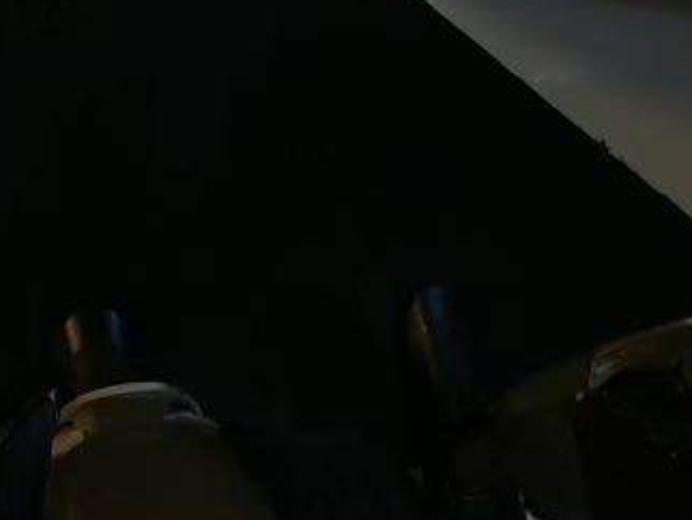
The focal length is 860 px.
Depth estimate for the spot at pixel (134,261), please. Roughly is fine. Around 66 centimetres
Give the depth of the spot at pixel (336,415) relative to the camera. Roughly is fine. Around 69 centimetres
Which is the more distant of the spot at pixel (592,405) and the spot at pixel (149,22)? The spot at pixel (149,22)
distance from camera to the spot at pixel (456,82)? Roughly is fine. Around 75 centimetres
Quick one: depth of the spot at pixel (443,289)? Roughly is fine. Around 72 centimetres
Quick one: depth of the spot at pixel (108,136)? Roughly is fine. Around 66 centimetres
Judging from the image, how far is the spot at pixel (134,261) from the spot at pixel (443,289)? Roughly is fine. Around 25 centimetres
